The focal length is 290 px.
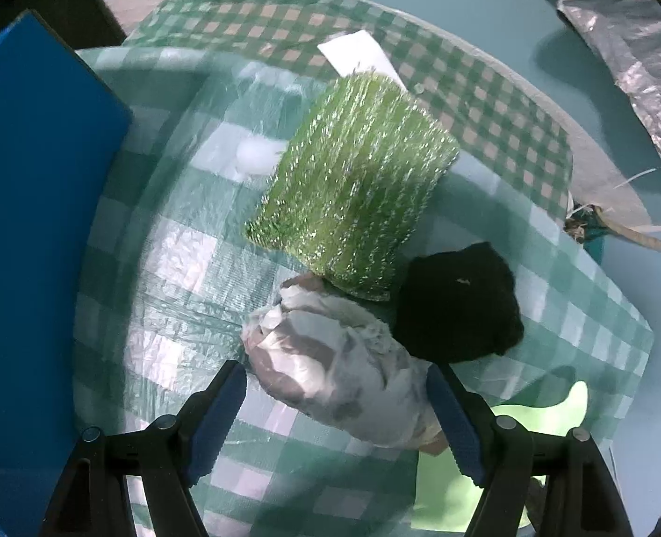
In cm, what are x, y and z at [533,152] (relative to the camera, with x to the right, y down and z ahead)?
(48.2, -28.9, 51.9)

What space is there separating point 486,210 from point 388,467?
0.170m

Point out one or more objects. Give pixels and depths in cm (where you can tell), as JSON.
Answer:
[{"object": "green checked tablecloth", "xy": [173, 253], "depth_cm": 13.0}, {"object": "silver tarp", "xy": [655, 89]}, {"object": "rope", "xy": [641, 239]}, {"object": "white card", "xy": [360, 56], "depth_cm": 45.9}, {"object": "blue box", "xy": [33, 206]}, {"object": "sparkly green scrubber", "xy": [355, 182], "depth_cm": 12.2}]

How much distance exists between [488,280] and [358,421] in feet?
0.253

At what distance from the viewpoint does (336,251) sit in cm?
12.6

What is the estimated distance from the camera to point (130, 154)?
0.125 metres

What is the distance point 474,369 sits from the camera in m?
0.152

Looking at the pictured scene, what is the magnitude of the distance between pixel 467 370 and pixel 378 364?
8.8cm

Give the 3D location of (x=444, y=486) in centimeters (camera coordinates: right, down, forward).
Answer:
(8.2, 15.4, 14.9)

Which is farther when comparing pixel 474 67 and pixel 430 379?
pixel 474 67

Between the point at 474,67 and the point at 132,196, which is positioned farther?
the point at 474,67

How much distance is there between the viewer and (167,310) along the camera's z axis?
130 mm

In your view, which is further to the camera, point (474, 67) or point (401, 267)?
point (474, 67)

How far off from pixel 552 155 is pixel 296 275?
0.738m

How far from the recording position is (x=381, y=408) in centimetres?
9.3

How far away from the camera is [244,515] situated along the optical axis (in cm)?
13.2

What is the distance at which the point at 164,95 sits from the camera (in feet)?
0.417

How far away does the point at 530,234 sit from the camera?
0.157 metres
